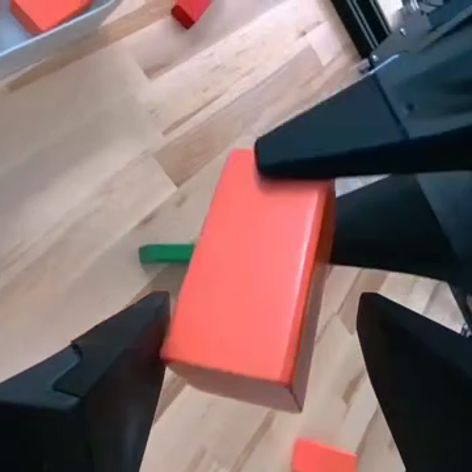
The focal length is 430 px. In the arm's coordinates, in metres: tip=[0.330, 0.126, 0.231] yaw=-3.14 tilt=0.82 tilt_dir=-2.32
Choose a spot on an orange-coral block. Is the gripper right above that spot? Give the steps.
Orange-coral block: pixel (244, 289)
Spot straight below the gripper: (272, 313)
Error right in the image ≈ -0.014 m
Error up in the image ≈ 0.005 m
Image right, in the arm's axes = (cos(yaw), sin(yaw)) = (cos(-3.14), sin(-3.14)) = (-1.000, -0.002)
Image up, in the arm's axes = (-sin(yaw), cos(yaw)) = (0.002, -1.000)
Move = error right × image right + error up × image up = -0.014 × (-1.000, -0.002) + 0.005 × (0.002, -1.000) = (0.014, -0.005) m
Goal = tip + move = (0.330, 0.126) + (0.014, -0.005) = (0.344, 0.121) m
Length of the move = √(0.014² + (-0.005)²) = 0.015 m
Lined up (within 0.02 m)? 0.015 < 0.02, so yes
